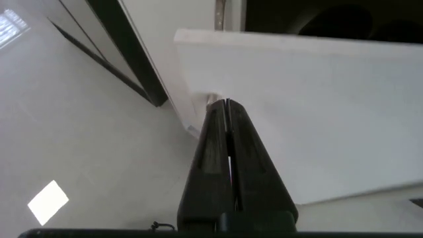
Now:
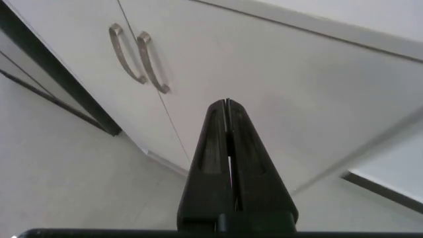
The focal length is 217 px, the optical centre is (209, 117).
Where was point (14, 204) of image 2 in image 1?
[66, 156]
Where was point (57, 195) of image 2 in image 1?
[102, 155]
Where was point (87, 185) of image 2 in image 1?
[128, 150]
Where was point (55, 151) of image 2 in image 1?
[102, 114]
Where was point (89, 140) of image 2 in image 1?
[134, 108]
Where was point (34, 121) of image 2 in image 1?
[86, 83]
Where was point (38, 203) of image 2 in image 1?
[84, 158]
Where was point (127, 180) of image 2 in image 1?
[165, 153]
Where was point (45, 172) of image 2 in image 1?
[92, 132]
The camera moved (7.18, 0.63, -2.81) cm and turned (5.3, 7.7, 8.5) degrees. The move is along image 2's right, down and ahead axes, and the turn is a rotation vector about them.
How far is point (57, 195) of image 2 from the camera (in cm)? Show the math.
Same point in image 1: (102, 155)
Lens distortion: small
Without the rotation = (102, 155) rotated by (-5.3, -7.7, -8.5) degrees = (69, 200)
Parallax in x = 69 - 57 = 12 px
Pixels from centre = 69 - 209 = -140 px
Depth = (focal length * move right - pixels from centre * move ahead) / parallax = (217 * 7.18 - (-140) * (-2.81)) / 12 = (1558.06 - 393.4) / 12 = 1164.66 / 12 = 97.1 cm
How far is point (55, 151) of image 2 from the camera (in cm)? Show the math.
Same point in image 1: (102, 114)
Lens distortion: small
Without the rotation = (102, 114) rotated by (-5.3, -7.7, -8.5) degrees = (64, 154)
Parallax in x = 64 - 55 = 9 px, too small to triangulate
Depth ~ 109.7 cm
